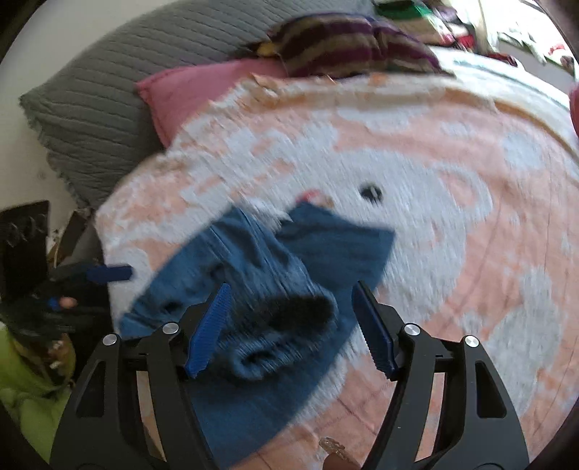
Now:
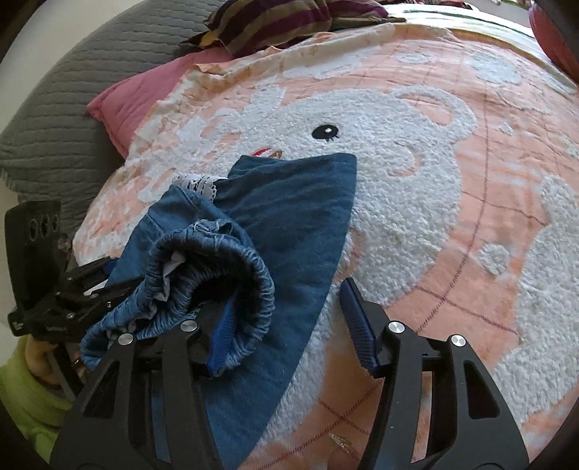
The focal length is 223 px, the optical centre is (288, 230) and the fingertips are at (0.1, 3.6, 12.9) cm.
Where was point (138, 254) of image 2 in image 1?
[195, 261]
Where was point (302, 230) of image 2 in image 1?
[346, 280]
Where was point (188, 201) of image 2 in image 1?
[251, 229]
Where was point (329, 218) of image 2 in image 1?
[368, 275]
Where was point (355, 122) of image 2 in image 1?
[397, 190]
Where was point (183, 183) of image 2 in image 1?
[245, 207]
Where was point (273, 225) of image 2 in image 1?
[325, 270]
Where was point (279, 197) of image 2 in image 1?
[333, 248]
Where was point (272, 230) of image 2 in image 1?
[324, 273]
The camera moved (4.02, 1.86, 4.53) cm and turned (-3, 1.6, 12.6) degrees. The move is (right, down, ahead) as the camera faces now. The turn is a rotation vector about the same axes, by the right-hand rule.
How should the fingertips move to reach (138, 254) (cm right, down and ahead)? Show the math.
Match in image 1: (195, 261)
Lens distortion: too large to triangulate
Estimated depth ≈ 14.7 cm
Right of the camera ≈ -11.9 cm
Down from the camera ≈ 1.9 cm
Offset = (right, down, depth) − fingertips = (-11.9, 1.9, 14.7) − (0.1, 3.6, 12.9) = (-12.0, -1.7, 1.8) cm
Between the fingers? no
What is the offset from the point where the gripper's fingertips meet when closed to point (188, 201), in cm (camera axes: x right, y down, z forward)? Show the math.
Match in image 1: (251, 229)
Lens distortion: too large to triangulate
Estimated depth ≈ 15.8 cm
Right of the camera ≈ -7.7 cm
Down from the camera ≈ -2.2 cm
Offset = (right, down, depth) − fingertips = (-7.7, -2.2, 15.8) − (0.1, 3.6, 12.9) = (-7.8, -5.8, 2.9) cm
Between the fingers? no
